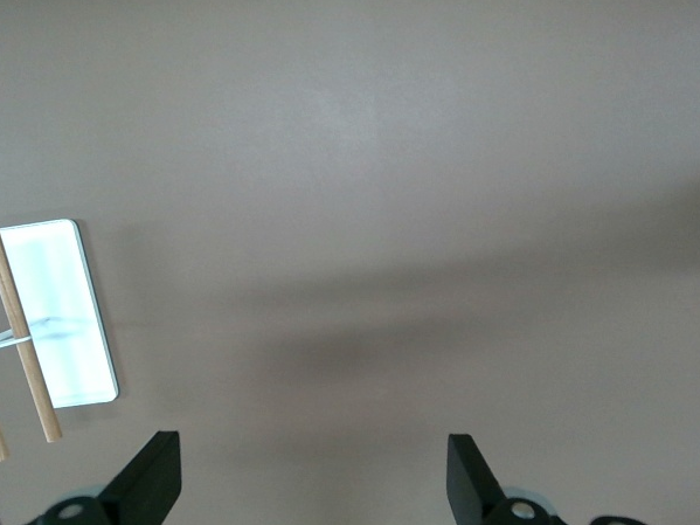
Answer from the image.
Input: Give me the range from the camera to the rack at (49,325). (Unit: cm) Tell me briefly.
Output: From the viewpoint of this photo, the rack at (49,325) is 57.4 cm away.
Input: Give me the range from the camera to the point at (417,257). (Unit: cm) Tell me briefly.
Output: From the viewpoint of this photo, the point at (417,257) is 55.6 cm away.
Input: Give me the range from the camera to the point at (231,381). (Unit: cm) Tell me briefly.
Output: From the viewpoint of this photo, the point at (231,381) is 58.7 cm away.
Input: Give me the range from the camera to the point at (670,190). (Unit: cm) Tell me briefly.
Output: From the viewpoint of this photo, the point at (670,190) is 53.7 cm away.
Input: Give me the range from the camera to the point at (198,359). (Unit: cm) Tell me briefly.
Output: From the viewpoint of this photo, the point at (198,359) is 58.2 cm away.
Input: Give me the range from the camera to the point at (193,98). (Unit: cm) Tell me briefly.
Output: From the viewpoint of this photo, the point at (193,98) is 52.8 cm away.
